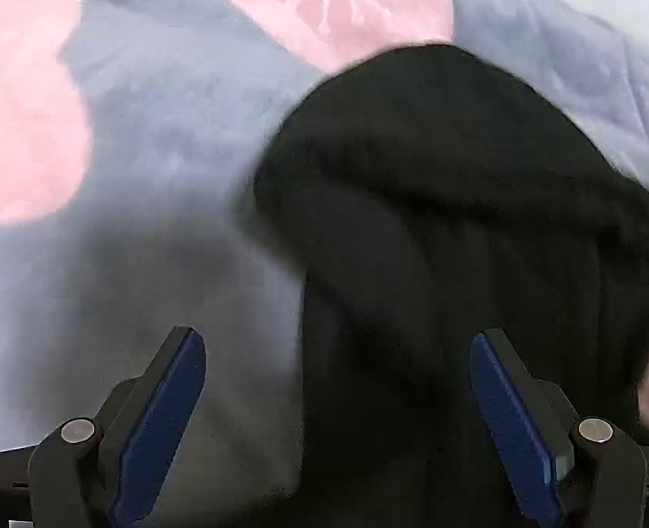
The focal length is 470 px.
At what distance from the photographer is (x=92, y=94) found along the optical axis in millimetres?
225

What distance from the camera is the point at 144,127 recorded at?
23.2 centimetres

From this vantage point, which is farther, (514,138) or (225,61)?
(225,61)

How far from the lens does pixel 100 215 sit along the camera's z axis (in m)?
0.208

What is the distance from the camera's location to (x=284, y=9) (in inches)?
11.85

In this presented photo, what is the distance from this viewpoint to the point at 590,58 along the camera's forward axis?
386 millimetres

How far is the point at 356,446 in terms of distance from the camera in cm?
18.4

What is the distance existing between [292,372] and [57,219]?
13.1 centimetres

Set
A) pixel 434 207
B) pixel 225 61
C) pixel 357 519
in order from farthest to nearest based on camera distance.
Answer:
1. pixel 225 61
2. pixel 434 207
3. pixel 357 519

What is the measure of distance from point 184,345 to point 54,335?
11.4cm

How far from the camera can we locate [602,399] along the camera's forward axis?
22.1 centimetres

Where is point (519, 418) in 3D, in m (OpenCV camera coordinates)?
(0.036, 0.030, 0.082)

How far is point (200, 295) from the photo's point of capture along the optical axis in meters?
0.214

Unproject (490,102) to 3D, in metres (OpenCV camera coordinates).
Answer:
(0.089, -0.085, 0.233)

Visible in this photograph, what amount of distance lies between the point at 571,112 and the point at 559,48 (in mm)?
65

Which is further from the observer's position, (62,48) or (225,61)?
(225,61)

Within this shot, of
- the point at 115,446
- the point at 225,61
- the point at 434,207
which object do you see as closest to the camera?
the point at 115,446

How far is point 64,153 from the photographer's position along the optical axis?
0.686 feet

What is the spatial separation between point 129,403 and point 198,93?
21.0 centimetres

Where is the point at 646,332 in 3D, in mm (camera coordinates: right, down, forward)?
(184, 45, 228)

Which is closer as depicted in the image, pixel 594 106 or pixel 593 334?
pixel 593 334

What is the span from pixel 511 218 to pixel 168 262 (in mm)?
169

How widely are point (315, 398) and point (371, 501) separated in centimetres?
4.9
